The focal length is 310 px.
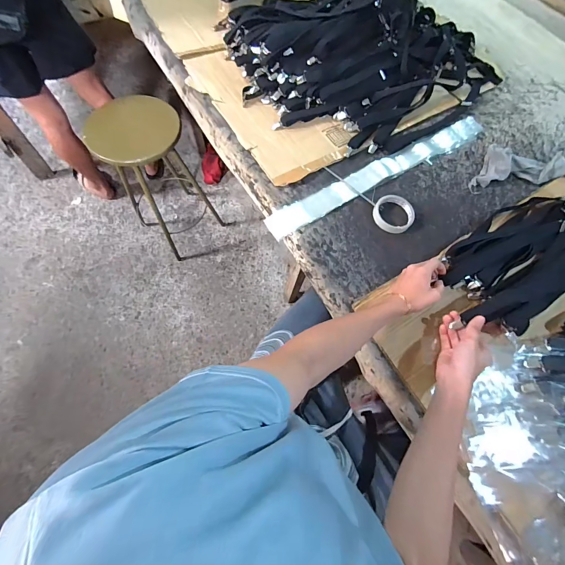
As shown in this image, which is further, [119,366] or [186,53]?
[119,366]

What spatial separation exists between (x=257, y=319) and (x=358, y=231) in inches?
33.10

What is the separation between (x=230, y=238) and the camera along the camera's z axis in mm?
1557

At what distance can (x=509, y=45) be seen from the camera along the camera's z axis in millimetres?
942

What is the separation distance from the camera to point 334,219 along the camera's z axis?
67.5 centimetres

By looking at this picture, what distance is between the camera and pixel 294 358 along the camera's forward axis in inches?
14.54

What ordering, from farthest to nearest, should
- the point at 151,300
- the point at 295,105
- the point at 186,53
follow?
the point at 151,300 → the point at 186,53 → the point at 295,105

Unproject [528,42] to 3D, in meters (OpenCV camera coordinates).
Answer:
(0.828, -0.808, 0.929)

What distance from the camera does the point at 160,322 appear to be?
140.2 cm

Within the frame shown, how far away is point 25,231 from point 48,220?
0.368 ft

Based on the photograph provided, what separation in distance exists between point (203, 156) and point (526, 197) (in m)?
1.539

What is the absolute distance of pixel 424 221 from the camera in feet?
2.239

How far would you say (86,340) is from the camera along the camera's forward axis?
4.500ft

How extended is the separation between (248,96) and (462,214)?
24.54 inches

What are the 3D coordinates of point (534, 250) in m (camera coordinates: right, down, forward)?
(0.534, -0.070, 0.625)

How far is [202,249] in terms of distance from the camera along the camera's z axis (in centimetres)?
152.3

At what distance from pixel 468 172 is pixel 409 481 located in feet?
2.287

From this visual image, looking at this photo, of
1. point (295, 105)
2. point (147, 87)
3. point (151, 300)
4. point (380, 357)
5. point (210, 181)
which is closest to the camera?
point (380, 357)

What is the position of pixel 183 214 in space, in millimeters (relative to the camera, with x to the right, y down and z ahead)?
(-512, -363, 1590)

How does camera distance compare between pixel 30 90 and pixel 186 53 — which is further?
pixel 30 90

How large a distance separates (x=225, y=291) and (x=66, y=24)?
110.6cm

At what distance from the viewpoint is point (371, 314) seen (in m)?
0.486

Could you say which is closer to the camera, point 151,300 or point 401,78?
point 401,78
